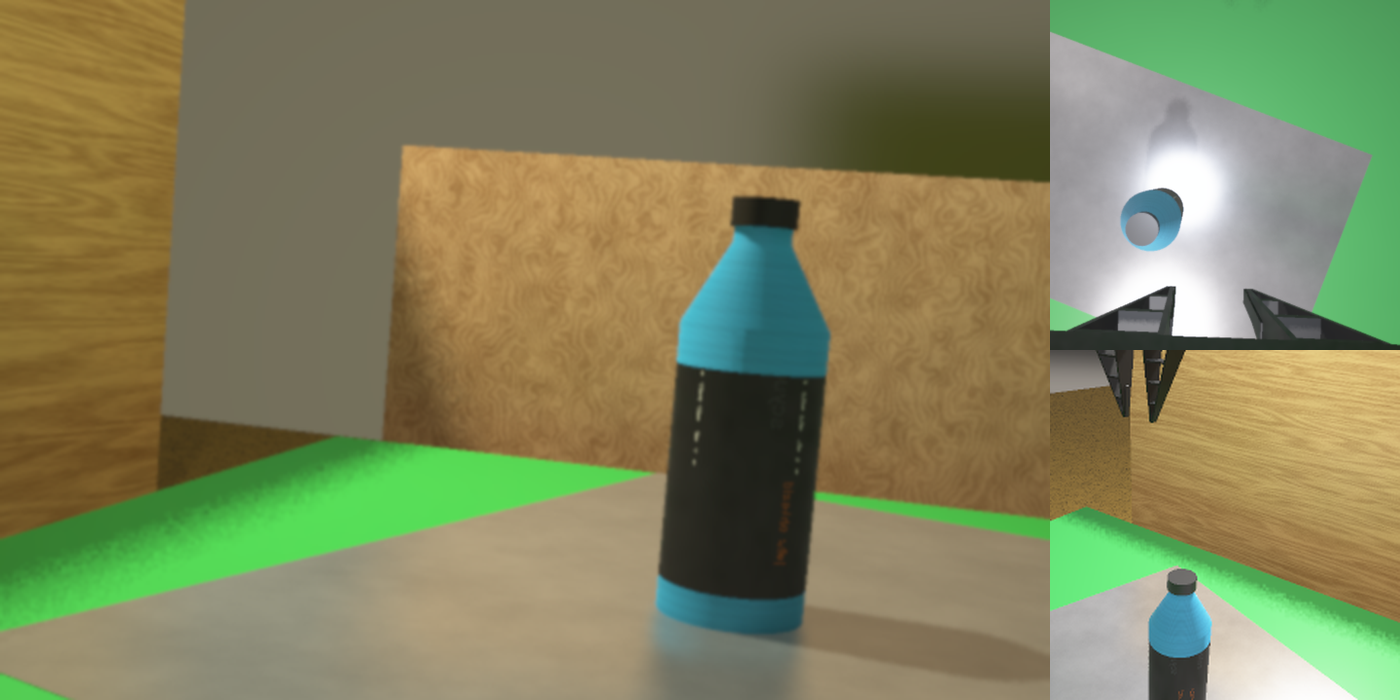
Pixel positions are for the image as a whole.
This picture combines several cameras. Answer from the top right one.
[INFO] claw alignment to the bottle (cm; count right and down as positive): -5, -1
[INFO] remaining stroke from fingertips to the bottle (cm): 15
